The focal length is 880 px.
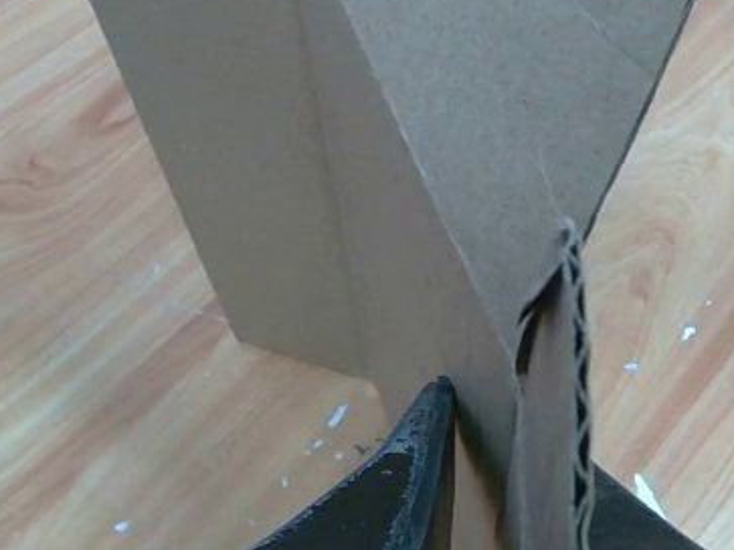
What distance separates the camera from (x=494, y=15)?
0.110 m

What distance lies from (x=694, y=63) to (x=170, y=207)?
227 millimetres

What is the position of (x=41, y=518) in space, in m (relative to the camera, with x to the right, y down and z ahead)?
(-0.093, 0.071, 0.267)

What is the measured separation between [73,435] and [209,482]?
45mm

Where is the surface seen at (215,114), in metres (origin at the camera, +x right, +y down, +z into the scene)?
(-0.032, -0.035, 0.198)

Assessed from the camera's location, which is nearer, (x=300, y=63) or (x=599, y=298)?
(x=300, y=63)

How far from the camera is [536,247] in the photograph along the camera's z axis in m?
0.098

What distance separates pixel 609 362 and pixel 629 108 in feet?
0.668

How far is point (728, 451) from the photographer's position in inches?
10.77

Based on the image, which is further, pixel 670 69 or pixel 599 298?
pixel 670 69

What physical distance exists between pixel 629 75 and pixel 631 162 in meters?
0.248

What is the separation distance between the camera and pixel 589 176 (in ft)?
0.326

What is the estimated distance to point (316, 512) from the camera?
92 mm

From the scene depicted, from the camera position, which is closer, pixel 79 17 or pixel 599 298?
pixel 599 298

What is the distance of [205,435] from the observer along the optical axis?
280 mm

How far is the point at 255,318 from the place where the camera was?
0.278 meters

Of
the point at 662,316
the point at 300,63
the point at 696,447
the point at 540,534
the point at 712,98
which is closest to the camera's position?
the point at 540,534

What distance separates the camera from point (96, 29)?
1.225 feet

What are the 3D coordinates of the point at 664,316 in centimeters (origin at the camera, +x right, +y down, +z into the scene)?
(10.6, 1.5, 30.1)

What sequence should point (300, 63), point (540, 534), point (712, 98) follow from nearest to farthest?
1. point (540, 534)
2. point (300, 63)
3. point (712, 98)

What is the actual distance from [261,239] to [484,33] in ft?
0.440

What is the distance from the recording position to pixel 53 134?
34.5 centimetres

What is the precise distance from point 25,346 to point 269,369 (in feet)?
0.255
